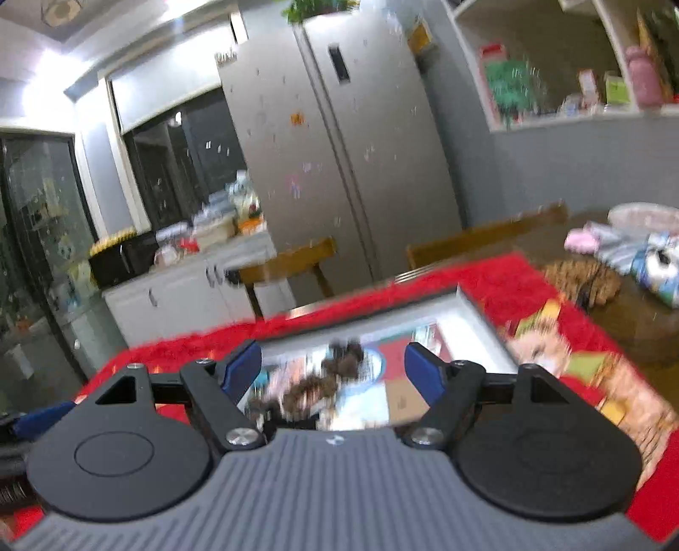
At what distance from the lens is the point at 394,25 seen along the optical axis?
3.968 ft

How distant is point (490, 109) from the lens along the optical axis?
1022 mm

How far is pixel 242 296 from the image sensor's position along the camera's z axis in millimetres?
1888

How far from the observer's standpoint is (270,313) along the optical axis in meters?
1.916

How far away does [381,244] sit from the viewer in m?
1.503

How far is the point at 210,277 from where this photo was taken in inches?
72.27

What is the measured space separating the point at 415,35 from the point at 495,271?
1443 millimetres

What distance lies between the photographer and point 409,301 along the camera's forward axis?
0.433 meters

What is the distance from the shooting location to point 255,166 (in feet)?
4.441

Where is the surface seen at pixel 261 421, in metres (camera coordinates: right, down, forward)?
(-0.074, 0.149, 0.282)

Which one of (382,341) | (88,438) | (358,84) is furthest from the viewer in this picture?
(358,84)

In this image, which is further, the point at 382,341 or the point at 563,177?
the point at 563,177

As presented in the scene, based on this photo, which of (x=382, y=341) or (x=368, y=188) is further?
(x=368, y=188)

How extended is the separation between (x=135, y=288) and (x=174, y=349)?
1.575 m

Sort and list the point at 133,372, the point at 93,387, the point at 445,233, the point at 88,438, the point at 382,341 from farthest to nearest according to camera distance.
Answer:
the point at 445,233 > the point at 93,387 > the point at 382,341 > the point at 133,372 > the point at 88,438

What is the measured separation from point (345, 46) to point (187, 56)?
55.65 inches

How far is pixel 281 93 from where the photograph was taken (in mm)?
1270

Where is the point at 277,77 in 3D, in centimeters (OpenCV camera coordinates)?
(-27.1, -88.5, 124.7)

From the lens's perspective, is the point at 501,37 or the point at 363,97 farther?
the point at 363,97

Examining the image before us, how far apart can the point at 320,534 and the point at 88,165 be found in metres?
2.871

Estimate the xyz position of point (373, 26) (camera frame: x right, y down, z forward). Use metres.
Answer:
(0.181, -1.192, 1.206)

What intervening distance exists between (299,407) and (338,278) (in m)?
1.216

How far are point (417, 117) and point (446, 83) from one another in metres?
0.231
